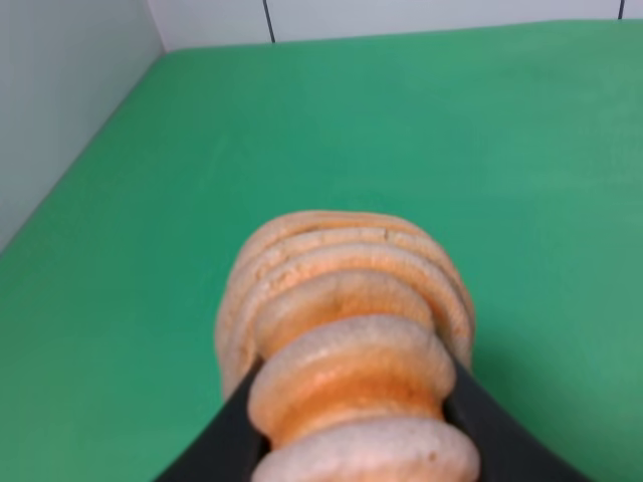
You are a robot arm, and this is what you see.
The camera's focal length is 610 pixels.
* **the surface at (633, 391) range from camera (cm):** 23.6
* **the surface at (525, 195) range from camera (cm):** 32.2
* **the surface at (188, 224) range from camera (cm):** 34.8
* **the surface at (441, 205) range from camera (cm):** 32.7
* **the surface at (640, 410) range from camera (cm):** 22.9
